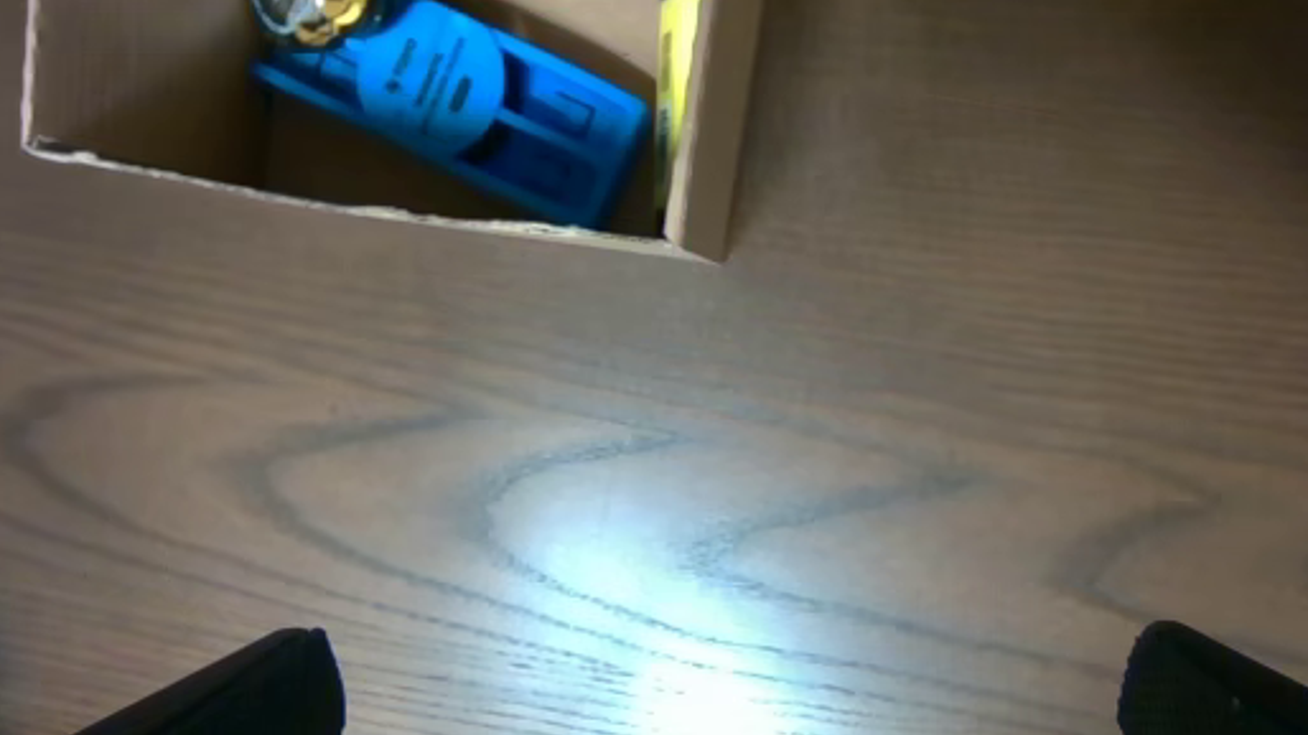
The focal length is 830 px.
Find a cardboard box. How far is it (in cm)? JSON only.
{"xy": [148, 105], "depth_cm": 26.4}
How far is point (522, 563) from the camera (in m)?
0.33
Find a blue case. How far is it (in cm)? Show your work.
Pixel: (441, 82)
Opposite edges: (349, 39), (627, 177)
Size in the image = sqrt((627 - 349)^2 + (177 - 39)^2) = 310 px
Real size: about 10.8 cm
Depth = focal length * real size / size in the image = 830 * 10.8 / 310 = 28.9 cm
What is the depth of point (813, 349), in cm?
31.1
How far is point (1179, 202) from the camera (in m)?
0.29
